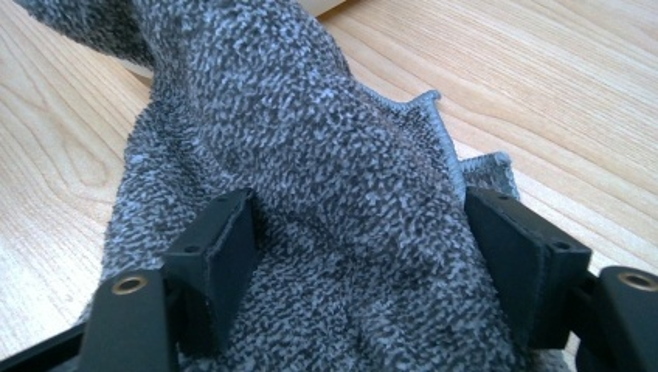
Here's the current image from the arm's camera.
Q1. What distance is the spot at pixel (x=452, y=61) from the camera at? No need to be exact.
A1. 171 millimeters

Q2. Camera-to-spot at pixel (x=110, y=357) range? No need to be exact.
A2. 44 millimeters

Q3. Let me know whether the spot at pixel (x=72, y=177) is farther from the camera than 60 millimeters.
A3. Yes

